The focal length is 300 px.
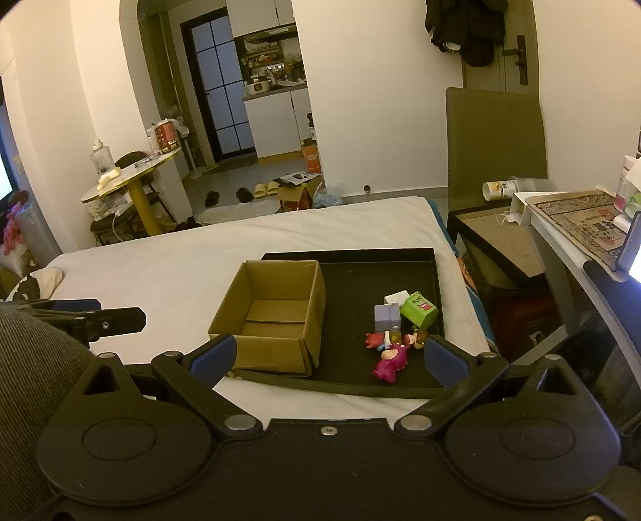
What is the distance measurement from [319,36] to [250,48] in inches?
73.15

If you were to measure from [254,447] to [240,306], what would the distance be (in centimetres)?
55.0

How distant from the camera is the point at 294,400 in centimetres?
44.1

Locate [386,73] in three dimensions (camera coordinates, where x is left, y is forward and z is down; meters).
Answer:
(-0.324, 1.431, -1.077)

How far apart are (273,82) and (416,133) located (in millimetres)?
1752

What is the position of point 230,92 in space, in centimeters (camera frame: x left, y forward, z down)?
(114.9, 295.7, -199.6)

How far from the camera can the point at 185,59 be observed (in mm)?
2616

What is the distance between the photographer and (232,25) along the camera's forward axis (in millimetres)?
2169

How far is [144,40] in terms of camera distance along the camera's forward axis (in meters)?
2.060

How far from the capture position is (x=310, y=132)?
9.108 ft

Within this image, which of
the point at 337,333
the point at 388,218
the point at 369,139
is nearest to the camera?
the point at 337,333

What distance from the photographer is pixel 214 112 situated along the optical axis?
311.4 cm

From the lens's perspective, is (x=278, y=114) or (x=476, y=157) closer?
(x=476, y=157)

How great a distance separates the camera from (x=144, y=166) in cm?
106.6

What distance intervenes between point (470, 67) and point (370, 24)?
1.957 ft

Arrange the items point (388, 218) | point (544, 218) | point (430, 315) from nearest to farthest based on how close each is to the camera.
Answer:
point (544, 218) → point (430, 315) → point (388, 218)

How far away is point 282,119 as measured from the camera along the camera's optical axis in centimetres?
270.2

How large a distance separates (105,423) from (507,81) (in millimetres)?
1460

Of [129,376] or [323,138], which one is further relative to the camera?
[323,138]

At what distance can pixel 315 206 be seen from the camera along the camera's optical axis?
1.813 meters

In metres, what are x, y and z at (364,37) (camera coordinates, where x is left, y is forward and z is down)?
(-0.196, 1.303, -1.248)

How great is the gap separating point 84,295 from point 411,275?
3.471 ft
